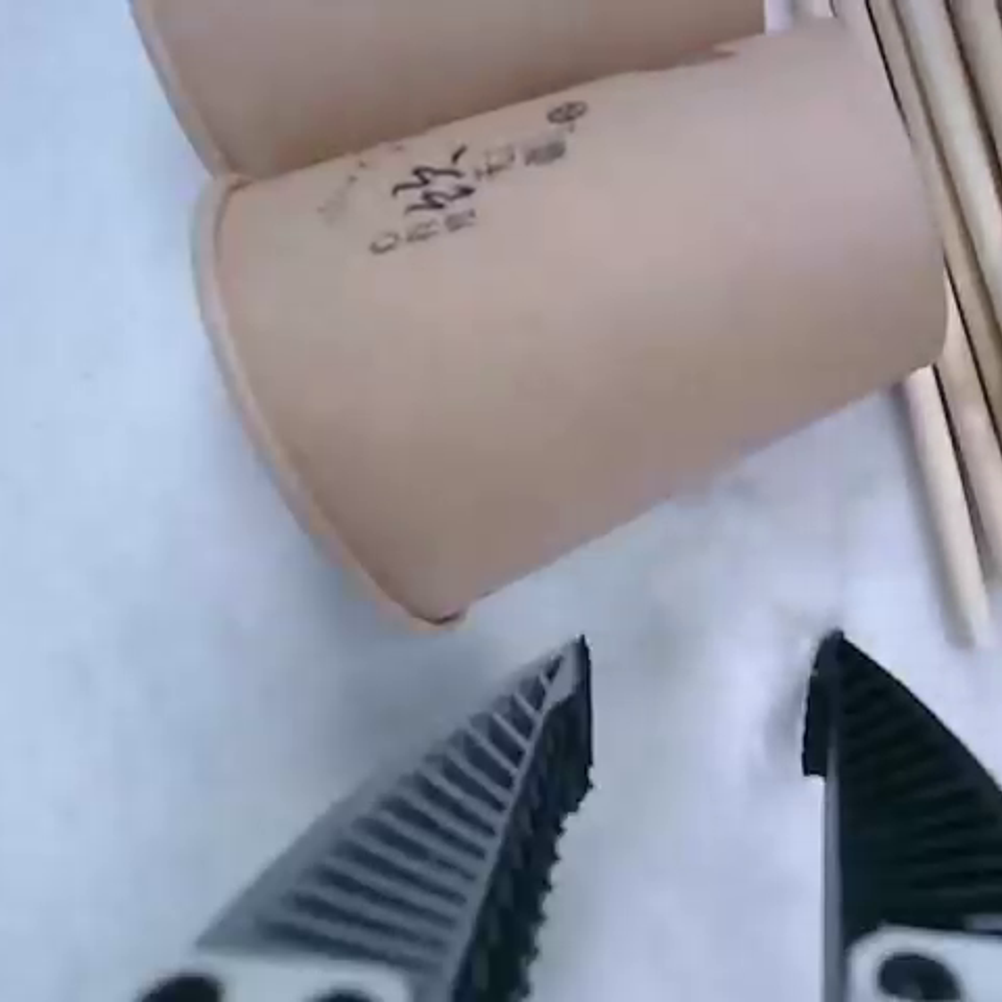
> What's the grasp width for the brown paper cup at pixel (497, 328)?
5.2 cm wide.
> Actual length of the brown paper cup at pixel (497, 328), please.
around 8.0 cm
